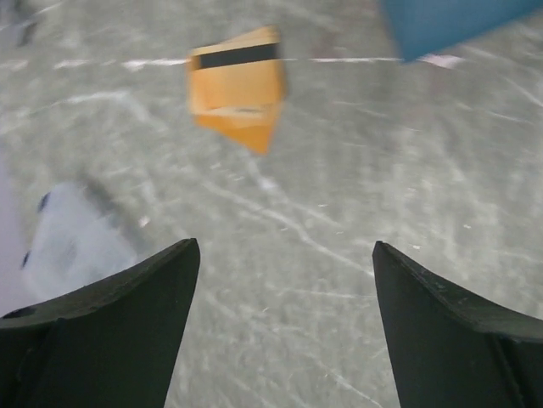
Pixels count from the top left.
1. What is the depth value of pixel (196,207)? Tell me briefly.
Somewhere near 411 mm.
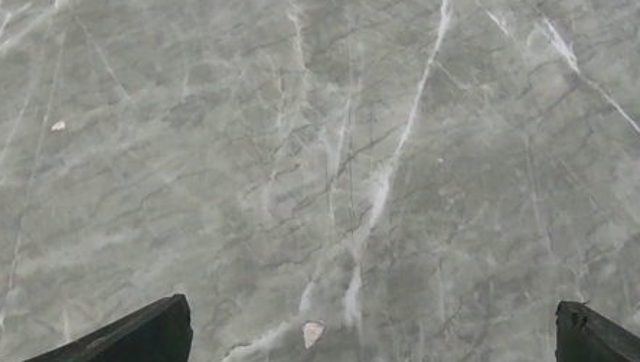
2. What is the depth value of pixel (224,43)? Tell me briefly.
Somewhere near 279 mm.
